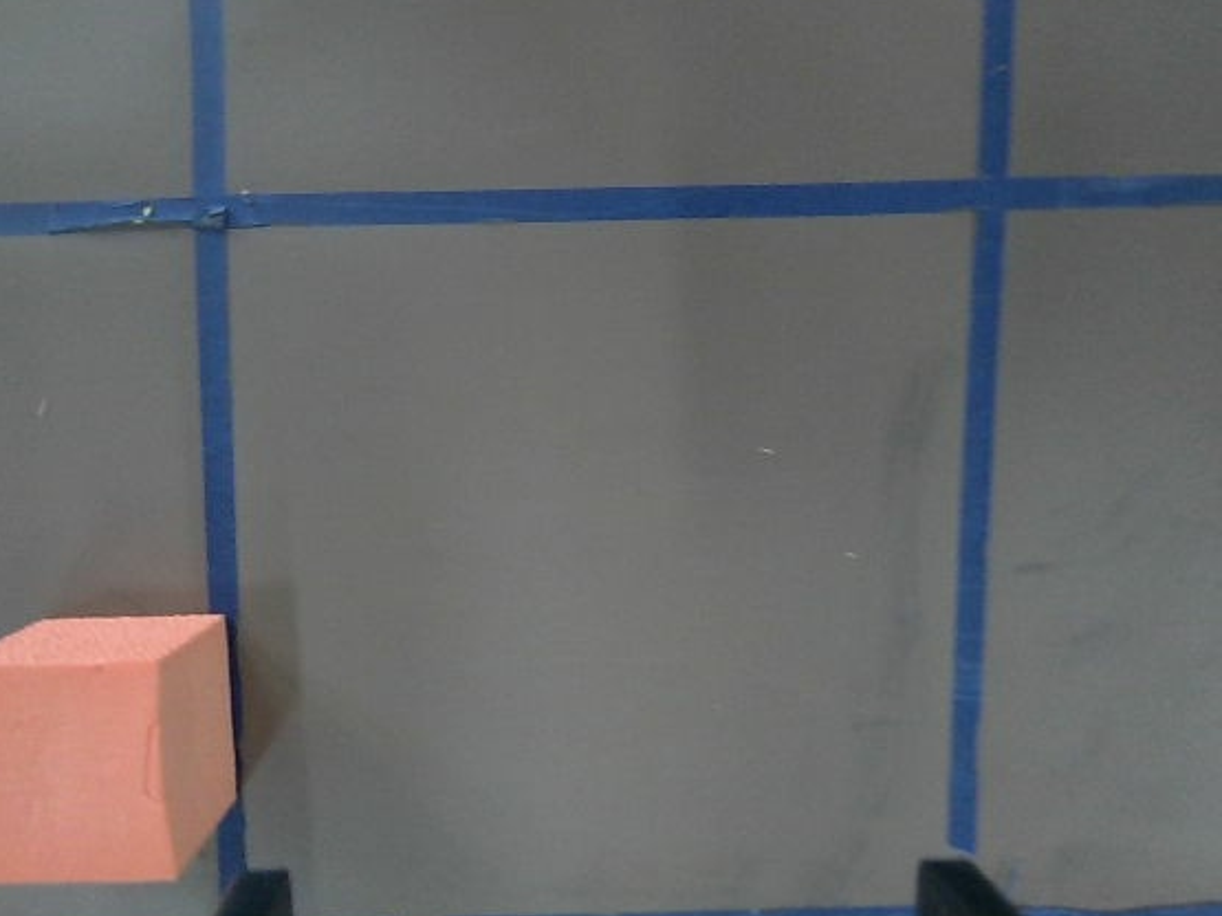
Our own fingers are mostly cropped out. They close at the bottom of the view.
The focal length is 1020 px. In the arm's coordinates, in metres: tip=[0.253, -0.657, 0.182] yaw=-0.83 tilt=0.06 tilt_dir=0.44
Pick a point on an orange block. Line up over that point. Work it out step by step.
Orange block: at (91, 745)
Where the gripper would land: (554, 674)
Gap right in the image ~ -0.126 m
Gap up in the image ~ -0.004 m
Image right, in the arm's axes = (cos(yaw), sin(yaw)) = (cos(-0.83), sin(-0.83)) = (0.675, -0.738)
Image up, in the arm's axes = (-sin(yaw), cos(yaw)) = (0.738, 0.675)
Move = gap right * image right + gap up * image up = -0.126 * (0.675, -0.738) + (-0.004) * (0.738, 0.675) = (-0.088, 0.090) m
Target = tip + move = (0.253, -0.657) + (-0.088, 0.090) = (0.165, -0.567) m
Length of the move = sqrt((-0.088)**2 + 0.090**2) = 0.126 m
Lined up to begin with (within 0.02 m)? 0.126 >= 0.02, so no
